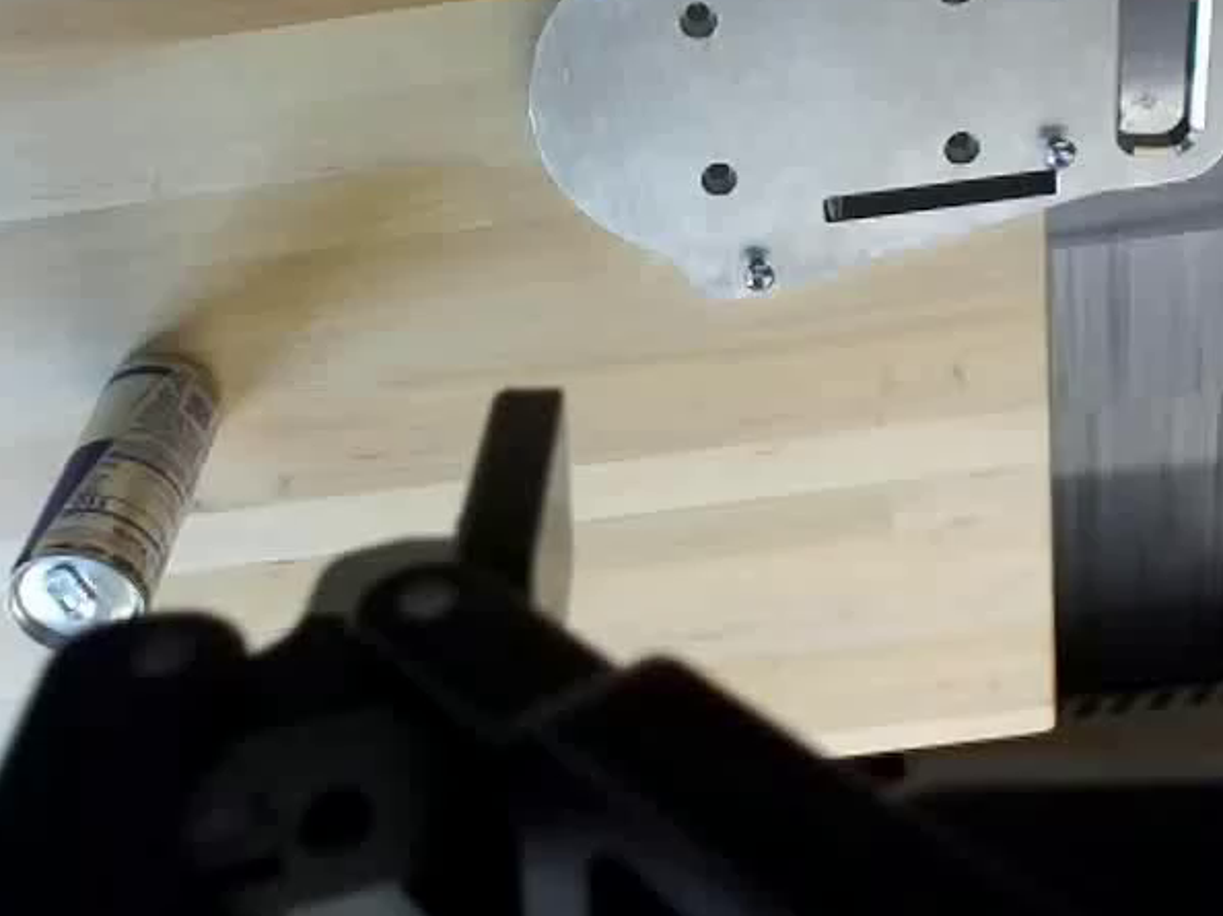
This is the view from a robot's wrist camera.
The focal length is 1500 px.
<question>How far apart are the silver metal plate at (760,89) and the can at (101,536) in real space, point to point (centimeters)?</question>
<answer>30.6 centimeters</answer>
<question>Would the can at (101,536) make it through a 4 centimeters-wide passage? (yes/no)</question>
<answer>no</answer>
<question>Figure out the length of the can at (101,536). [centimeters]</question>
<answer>13.8 centimeters</answer>
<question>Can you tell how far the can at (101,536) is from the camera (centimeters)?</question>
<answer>57.0 centimeters</answer>
